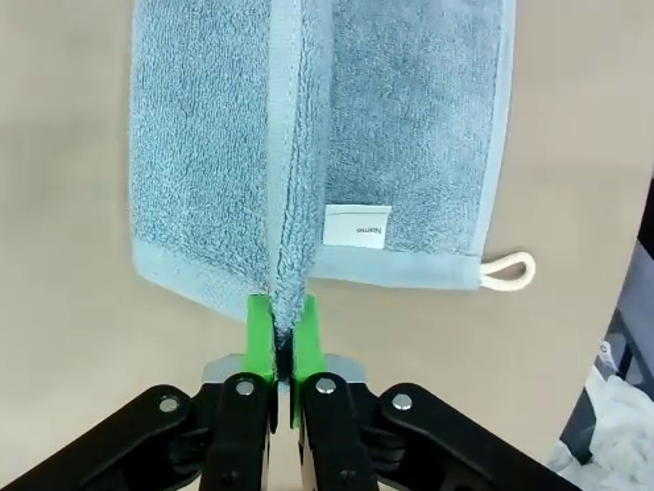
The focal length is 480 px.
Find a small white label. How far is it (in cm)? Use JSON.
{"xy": [354, 225], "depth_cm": 23.8}
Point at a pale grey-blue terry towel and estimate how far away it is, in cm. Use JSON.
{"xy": [385, 69], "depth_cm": 21.4}
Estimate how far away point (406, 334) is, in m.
0.255
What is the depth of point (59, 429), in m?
0.333
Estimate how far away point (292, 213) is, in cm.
13.9
